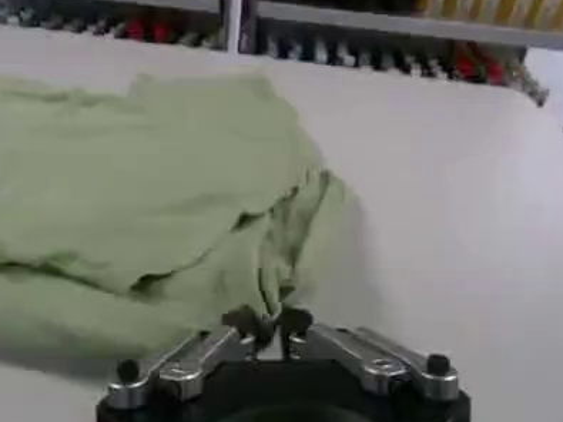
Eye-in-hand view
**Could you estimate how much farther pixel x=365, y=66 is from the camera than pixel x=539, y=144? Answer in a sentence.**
In this image, pixel x=365, y=66 is behind pixel x=539, y=144 by roughly 86.7 centimetres.

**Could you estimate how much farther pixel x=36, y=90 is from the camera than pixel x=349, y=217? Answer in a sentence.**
In this image, pixel x=36, y=90 is behind pixel x=349, y=217 by roughly 11.3 centimetres.

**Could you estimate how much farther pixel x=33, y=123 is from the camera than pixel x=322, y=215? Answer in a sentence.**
In this image, pixel x=33, y=123 is behind pixel x=322, y=215 by roughly 8.7 centimetres.

